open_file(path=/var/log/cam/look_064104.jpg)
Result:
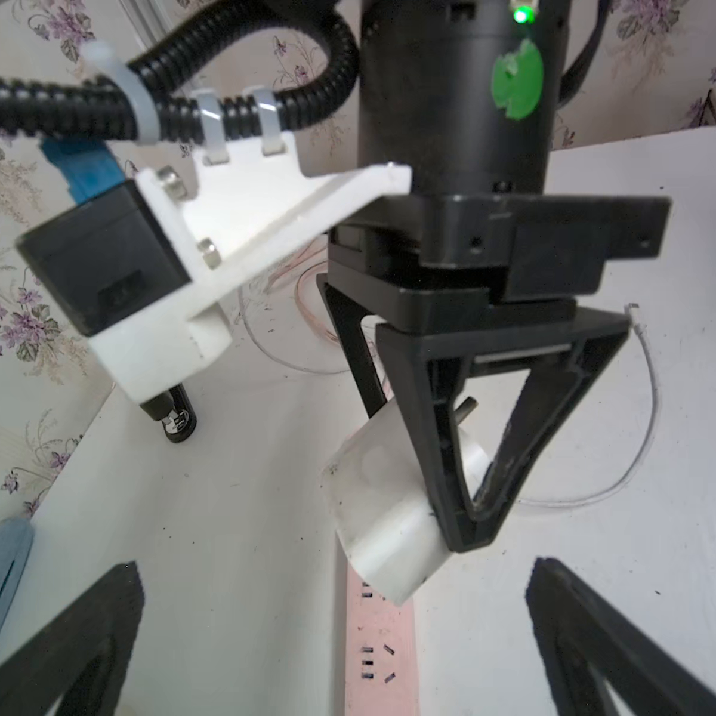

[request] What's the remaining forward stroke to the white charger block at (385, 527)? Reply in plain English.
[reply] In the gripper's forward direction, the gap from the tips to the white charger block at (385, 527) measures 1.3 inches.
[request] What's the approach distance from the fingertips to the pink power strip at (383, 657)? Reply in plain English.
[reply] Along the gripper's pointing direction, the pink power strip at (383, 657) lies ahead of the fingertips by 3.4 inches.
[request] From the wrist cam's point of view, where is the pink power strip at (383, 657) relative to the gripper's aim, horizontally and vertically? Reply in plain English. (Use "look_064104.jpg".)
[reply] The alignment correction needed for the pink power strip at (383, 657) in the tool frame is 1.1 inches right and 7.5 inches down.
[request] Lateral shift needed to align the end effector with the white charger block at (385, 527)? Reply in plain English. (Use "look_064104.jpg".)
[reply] For the fingers to line up with the white charger block at (385, 527), the hand should shift 0.6 inches right.
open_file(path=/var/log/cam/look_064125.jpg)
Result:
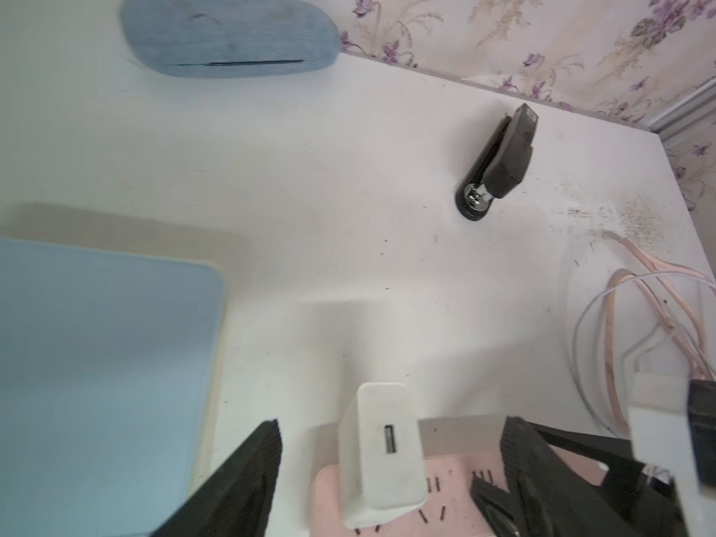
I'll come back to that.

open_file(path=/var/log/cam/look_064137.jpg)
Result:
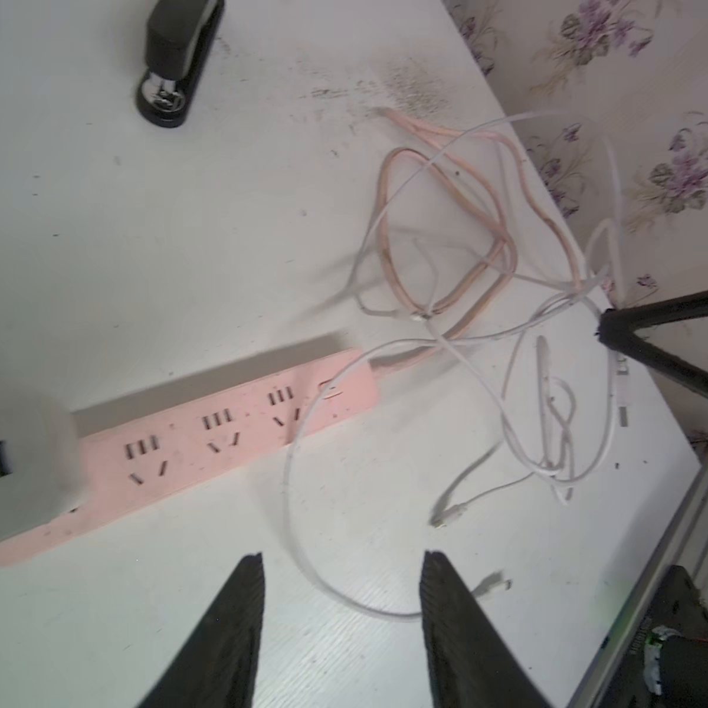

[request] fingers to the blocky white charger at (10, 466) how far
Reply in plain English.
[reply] The Euclidean distance from the gripper fingertips to the blocky white charger at (10, 466) is 5.4 inches.
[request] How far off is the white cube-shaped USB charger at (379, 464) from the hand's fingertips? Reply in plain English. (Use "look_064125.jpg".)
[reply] The gap from the gripper tips to the white cube-shaped USB charger at (379, 464) is around 2.2 inches.
